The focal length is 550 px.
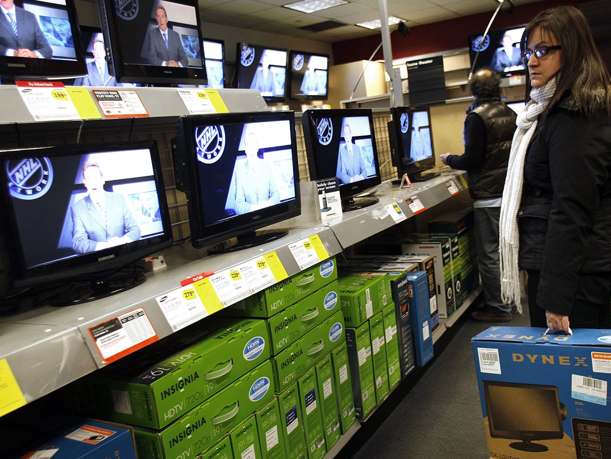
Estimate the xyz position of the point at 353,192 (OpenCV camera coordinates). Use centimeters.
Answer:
(24, -18, 279)

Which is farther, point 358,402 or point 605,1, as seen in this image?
point 605,1

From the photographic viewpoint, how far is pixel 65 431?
4.06ft

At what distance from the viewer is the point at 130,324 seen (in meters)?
1.22

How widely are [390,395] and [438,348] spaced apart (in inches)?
27.5

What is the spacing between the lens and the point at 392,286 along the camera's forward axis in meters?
2.45

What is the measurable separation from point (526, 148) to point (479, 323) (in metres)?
2.21

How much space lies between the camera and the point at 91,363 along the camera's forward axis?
1.12m

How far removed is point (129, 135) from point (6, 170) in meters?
0.72

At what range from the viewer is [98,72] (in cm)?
504

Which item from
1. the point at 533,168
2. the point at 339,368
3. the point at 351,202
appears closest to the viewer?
the point at 533,168

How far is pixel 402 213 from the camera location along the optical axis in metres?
2.63

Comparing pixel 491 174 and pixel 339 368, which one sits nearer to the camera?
pixel 339 368

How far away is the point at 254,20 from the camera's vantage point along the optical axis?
28.5 ft

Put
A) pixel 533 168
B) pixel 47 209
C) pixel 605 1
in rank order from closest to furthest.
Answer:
pixel 47 209 < pixel 533 168 < pixel 605 1

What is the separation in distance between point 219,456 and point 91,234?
656mm

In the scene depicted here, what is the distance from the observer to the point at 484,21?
385 inches

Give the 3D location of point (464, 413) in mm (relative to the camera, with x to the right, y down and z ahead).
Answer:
(718, 831, 2490)

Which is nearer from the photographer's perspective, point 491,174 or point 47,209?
point 47,209

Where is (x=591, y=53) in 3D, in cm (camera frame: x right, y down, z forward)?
(82, -50, 160)

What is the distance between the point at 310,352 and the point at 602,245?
95cm

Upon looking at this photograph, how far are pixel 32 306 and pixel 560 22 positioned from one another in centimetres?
163

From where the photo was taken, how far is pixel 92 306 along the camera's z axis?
4.31 feet
